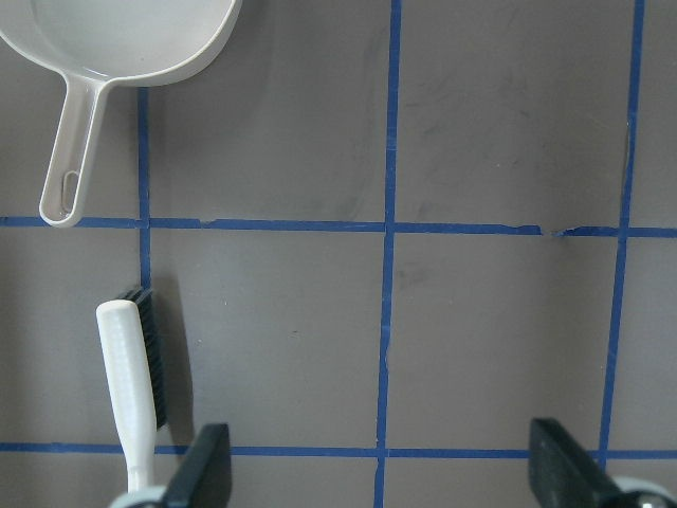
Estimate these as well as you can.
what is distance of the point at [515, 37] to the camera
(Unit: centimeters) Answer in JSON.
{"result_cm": 46.8}
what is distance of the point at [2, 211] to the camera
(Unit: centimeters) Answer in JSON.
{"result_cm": 48.1}
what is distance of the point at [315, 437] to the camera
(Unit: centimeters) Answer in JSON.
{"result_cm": 51.3}
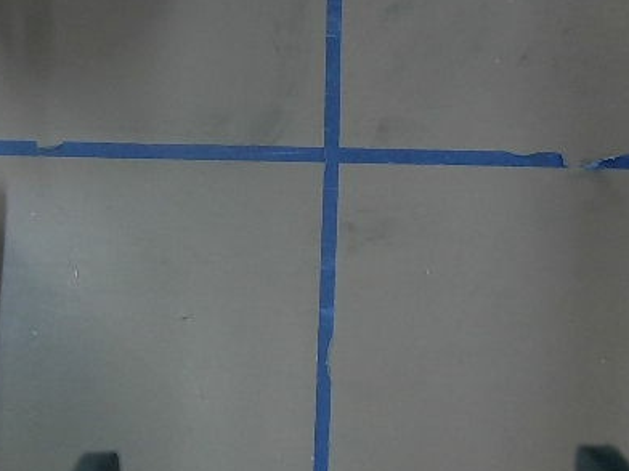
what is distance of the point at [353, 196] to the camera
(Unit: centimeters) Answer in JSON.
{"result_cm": 48.2}
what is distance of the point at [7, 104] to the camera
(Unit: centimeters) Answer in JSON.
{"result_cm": 46.3}
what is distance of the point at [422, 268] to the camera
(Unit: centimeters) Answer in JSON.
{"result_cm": 49.0}
